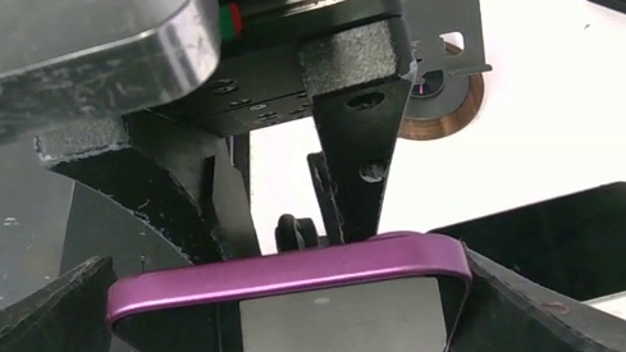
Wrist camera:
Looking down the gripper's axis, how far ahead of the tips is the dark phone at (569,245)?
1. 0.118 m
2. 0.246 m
1
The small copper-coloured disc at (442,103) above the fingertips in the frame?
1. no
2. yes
2
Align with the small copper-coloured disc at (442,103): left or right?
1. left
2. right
2
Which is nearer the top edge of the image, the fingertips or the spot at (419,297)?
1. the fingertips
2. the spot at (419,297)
1
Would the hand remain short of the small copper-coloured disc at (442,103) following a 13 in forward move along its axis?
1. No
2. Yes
1
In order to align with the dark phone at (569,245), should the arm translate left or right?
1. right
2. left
1
